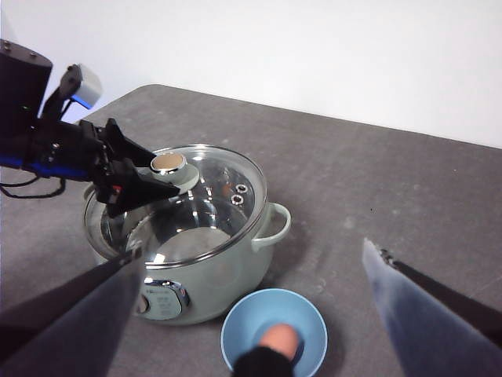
Rotating the picture 90 degrees counterclockwise, which would sit farther right, the steamer or the egg located at (278, 338)? Format: JSON
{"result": "the egg"}
If this image were a map with north pointing down, which of the steamer or the egg located at (278, 338) would lie further north? Format: JSON
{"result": "the egg"}
